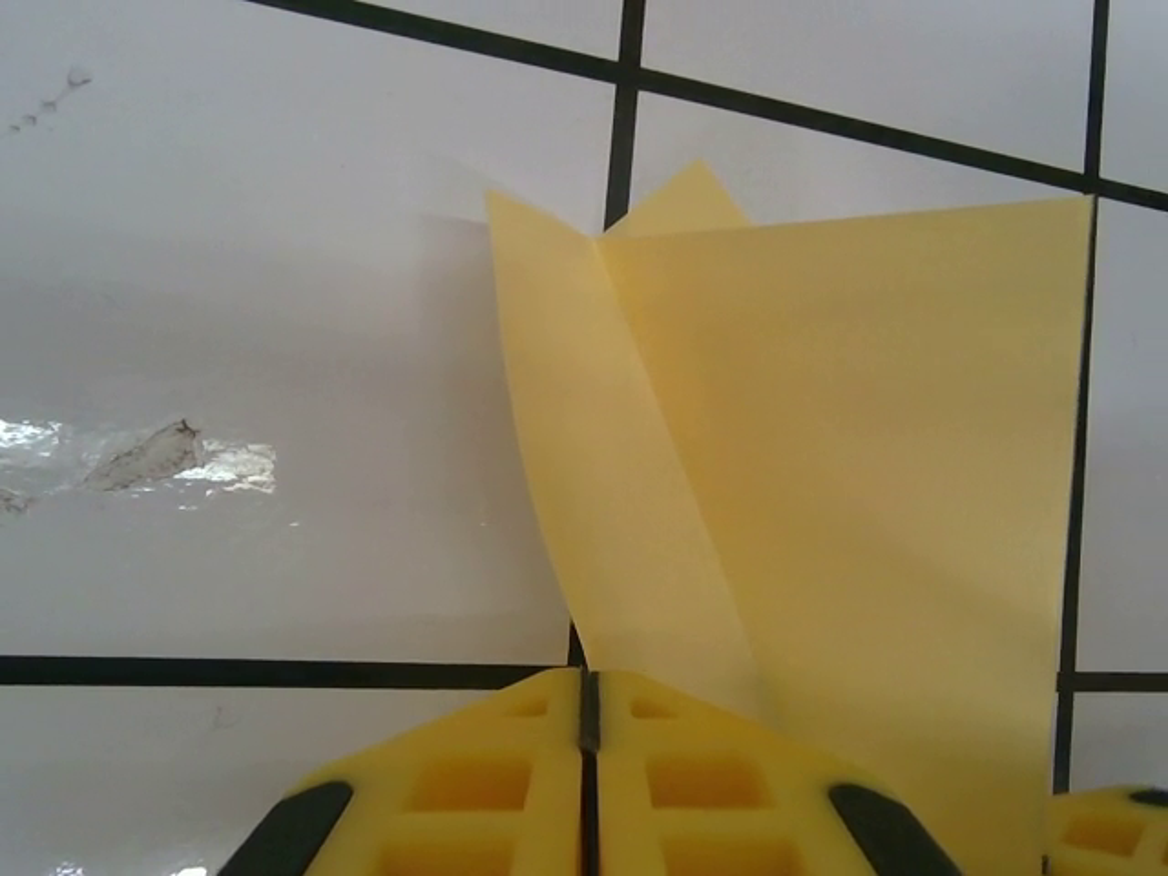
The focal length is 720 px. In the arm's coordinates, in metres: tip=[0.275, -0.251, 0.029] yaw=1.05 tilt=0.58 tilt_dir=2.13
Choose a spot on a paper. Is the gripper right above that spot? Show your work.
Paper: pixel (809, 420)
Spot straight below the gripper: (550, 662)
Error right in the image ≈ 0.046 m
Error up in the image ≈ 0.039 m
Image right, in the arm's axes = (cos(yaw), sin(yaw)) = (cos(1.05), sin(1.05)) = (0.498, 0.867)
Image up, in the arm's axes = (-sin(yaw), cos(yaw)) = (-0.867, 0.498)
Move = error right × image right + error up × image up = 0.046 × (0.498, 0.867) + 0.039 × (-0.867, 0.498) = (-0.011, 0.059) m
Goal = tip + move = (0.275, -0.251) + (-0.011, 0.059) = (0.264, -0.192) m
Length of the move = √((-0.011)² + 0.059²) = 0.060 m
Lined up (within 0.02 m)? 0.060 ≥ 0.02, so no
